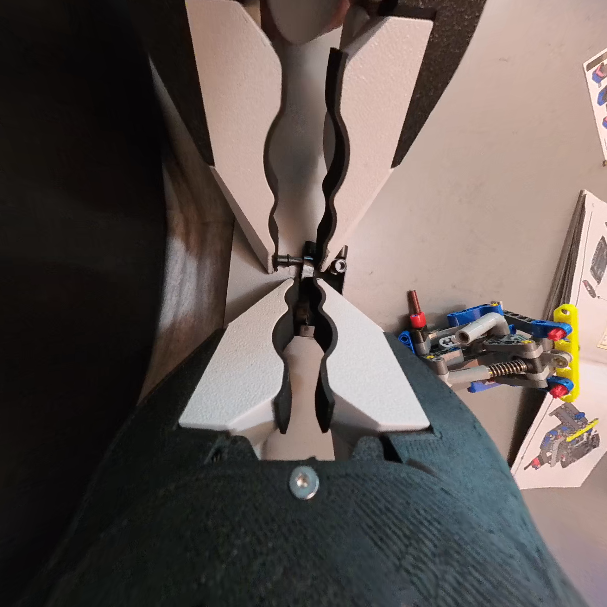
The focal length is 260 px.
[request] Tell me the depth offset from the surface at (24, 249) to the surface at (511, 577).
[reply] Depth difference is -5.2 cm.
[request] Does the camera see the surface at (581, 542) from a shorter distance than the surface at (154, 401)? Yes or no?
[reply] No.
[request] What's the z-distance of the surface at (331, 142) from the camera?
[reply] It's 12.4 cm away.
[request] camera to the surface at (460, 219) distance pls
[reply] Maybe 18.3 cm.
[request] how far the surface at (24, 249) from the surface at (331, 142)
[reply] Straight line: 13.2 cm.
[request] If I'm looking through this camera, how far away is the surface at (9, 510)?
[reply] I'd estimate 10.2 cm.
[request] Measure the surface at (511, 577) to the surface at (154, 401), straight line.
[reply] Just about 7.9 cm.
